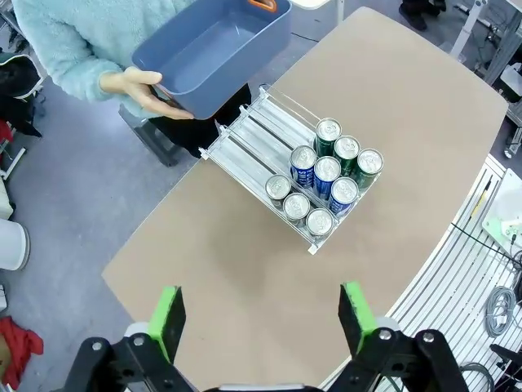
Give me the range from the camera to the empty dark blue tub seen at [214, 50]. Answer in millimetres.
It's about 553 mm away.
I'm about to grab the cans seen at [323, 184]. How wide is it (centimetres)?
4.2 cm or so.
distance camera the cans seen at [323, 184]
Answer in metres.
The camera is 0.565 m from the cans seen at [323, 184].
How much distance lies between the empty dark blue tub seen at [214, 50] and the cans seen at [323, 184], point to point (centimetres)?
~35.6 cm
